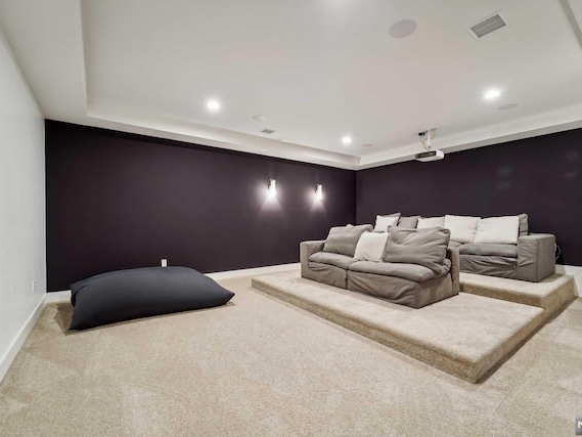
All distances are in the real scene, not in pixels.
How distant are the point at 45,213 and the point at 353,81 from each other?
160 inches

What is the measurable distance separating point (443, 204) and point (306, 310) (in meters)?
3.96

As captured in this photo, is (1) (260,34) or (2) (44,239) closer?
(1) (260,34)

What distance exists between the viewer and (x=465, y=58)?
2584mm

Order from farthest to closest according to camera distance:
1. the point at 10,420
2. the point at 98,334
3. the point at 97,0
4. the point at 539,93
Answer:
the point at 539,93, the point at 98,334, the point at 97,0, the point at 10,420

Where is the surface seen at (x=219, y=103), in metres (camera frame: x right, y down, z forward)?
(-0.91, -1.46, 3.62)

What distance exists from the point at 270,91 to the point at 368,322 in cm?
267

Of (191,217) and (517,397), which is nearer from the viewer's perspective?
(517,397)

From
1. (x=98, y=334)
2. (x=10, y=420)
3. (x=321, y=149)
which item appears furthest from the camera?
(x=321, y=149)

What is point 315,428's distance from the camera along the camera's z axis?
1391 millimetres

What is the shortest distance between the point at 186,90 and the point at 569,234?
555 centimetres

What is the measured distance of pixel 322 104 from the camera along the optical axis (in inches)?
145

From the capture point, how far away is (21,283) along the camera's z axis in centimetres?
247

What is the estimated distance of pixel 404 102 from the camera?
361 cm

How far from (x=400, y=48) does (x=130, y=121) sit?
3462 mm

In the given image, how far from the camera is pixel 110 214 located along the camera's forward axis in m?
4.06

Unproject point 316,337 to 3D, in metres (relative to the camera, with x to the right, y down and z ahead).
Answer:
(0.23, 1.04, 2.47)

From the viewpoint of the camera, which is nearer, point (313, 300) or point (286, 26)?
point (286, 26)

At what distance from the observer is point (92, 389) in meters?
1.74

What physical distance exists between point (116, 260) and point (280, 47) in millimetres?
3558

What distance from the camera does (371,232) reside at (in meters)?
3.73

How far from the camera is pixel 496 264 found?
372 centimetres

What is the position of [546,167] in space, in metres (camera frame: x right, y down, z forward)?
(3.91, -0.78, 4.25)
